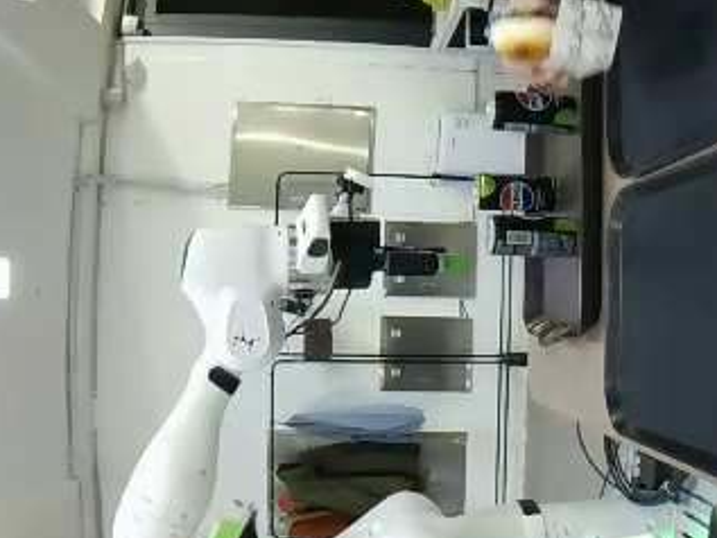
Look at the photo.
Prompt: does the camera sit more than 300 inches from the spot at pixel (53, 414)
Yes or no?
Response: no

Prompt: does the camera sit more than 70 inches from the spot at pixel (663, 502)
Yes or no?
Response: no

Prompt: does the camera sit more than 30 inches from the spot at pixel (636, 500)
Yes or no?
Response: yes

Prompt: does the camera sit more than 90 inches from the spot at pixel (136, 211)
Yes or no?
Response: yes

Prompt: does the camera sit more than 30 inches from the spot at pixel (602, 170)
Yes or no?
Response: yes

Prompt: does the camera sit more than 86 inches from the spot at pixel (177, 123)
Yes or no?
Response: yes

